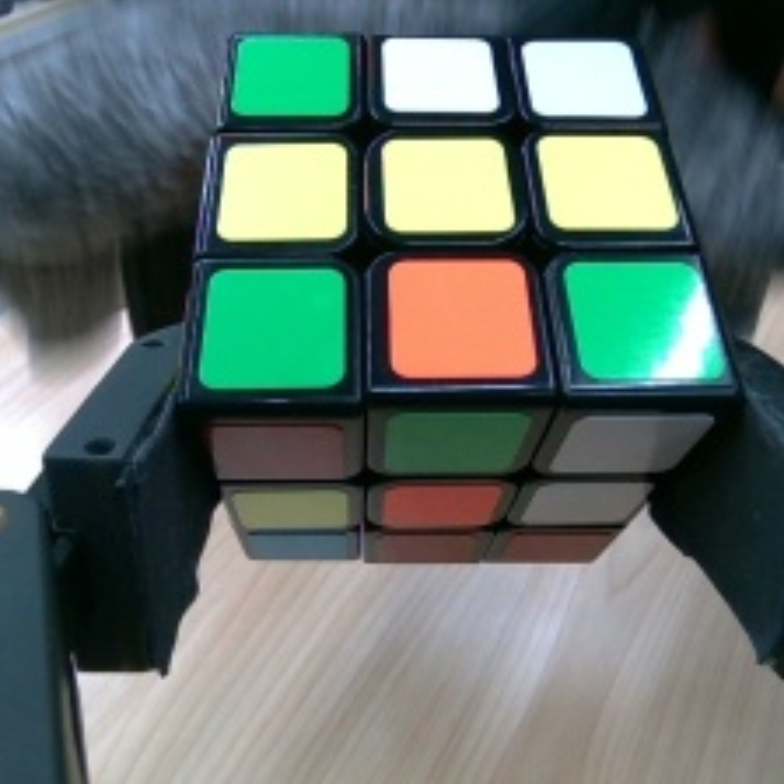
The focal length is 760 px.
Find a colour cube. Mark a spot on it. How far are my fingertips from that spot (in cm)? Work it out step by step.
Where the fingertips would meet: pixel (421, 414), depth ≈ 11.4 cm
Colour cube: pixel (456, 372), depth ≈ 8.0 cm
Forward = object depth − fingertip depth = 8.0 − 11.4 = -3.4 cm
Right of the fingertips ≈ 0.1 cm
Down from the fingertips ≈ -0.7 cm
Straight-line distance = √(forward² + right² + down²) = √((-3.4)² + 0.1² + (-0.7)²) = 3.5 cm
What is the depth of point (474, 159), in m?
0.093
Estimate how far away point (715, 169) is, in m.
0.148
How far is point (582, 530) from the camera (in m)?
0.114
